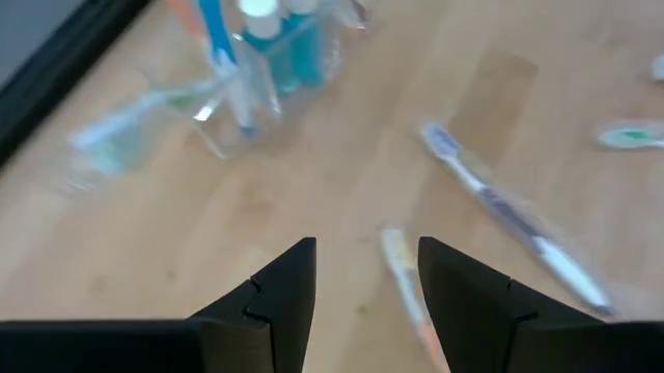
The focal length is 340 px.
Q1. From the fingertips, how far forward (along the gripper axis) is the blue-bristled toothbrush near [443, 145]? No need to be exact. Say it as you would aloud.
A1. sixteen centimetres

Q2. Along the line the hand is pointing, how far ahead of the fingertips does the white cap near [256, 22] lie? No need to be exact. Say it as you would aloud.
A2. twelve centimetres

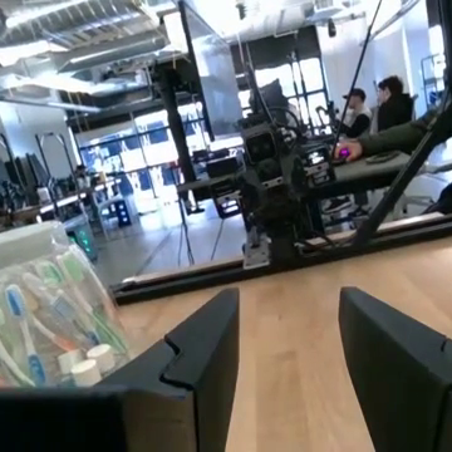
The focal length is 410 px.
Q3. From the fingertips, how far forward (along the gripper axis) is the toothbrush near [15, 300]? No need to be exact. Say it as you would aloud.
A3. twenty-one centimetres

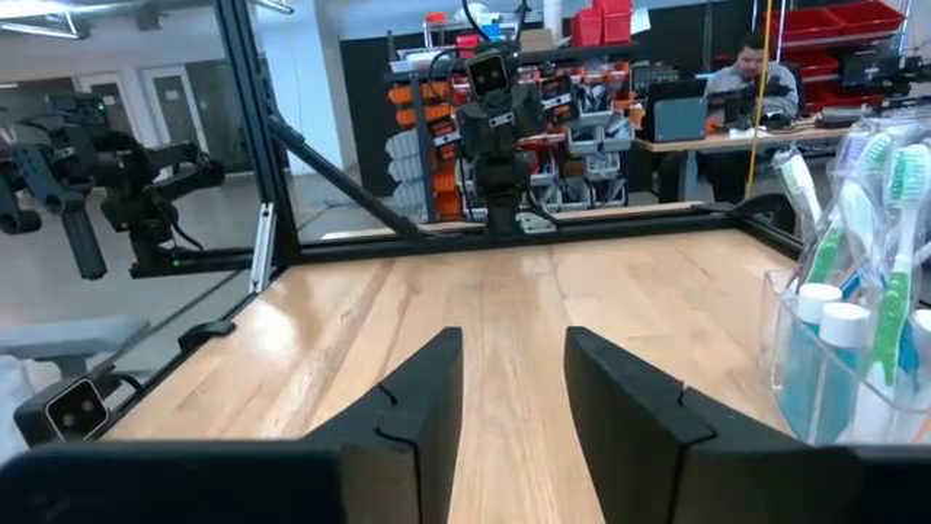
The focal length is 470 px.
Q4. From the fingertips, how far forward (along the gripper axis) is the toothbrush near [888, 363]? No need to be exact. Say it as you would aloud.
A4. twelve centimetres

